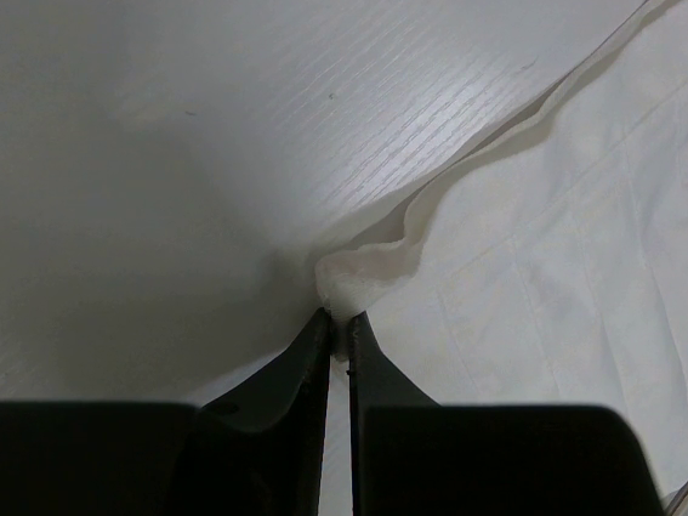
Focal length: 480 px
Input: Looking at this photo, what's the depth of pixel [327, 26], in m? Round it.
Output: 0.12
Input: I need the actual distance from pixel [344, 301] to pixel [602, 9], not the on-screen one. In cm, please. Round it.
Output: 14
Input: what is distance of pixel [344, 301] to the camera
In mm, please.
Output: 146
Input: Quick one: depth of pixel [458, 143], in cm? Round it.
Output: 15
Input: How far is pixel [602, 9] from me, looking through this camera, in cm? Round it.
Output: 17
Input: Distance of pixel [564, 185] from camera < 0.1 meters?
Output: no
